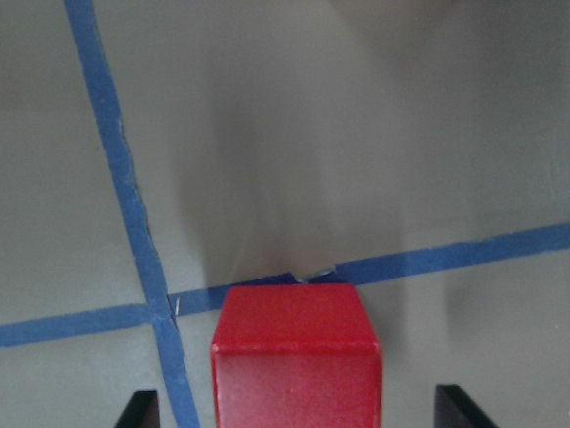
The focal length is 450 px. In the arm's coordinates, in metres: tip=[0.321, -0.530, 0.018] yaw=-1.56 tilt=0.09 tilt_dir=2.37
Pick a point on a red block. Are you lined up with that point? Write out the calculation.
Red block: at (295, 353)
Spot straight below the gripper: (293, 397)
Error right in the picture ≈ 0.001 m
Error up in the picture ≈ 0.028 m
Picture right, in the arm's axes = (cos(yaw), sin(yaw)) = (cos(-1.56), sin(-1.56)) = (0.011, -1.000)
Picture up, in the arm's axes = (-sin(yaw), cos(yaw)) = (1.000, 0.011)
Move = error right × picture right + error up × picture up = 0.001 × (0.011, -1.000) + 0.028 × (1.000, 0.011) = (0.028, -0.001) m
Target = tip + move = (0.321, -0.530) + (0.028, -0.001) = (0.349, -0.531) m
Length of the move = √(0.028² + (-0.001)²) = 0.028 m
Lined up (within 0.02 m)? 0.028 ≥ 0.02, so no
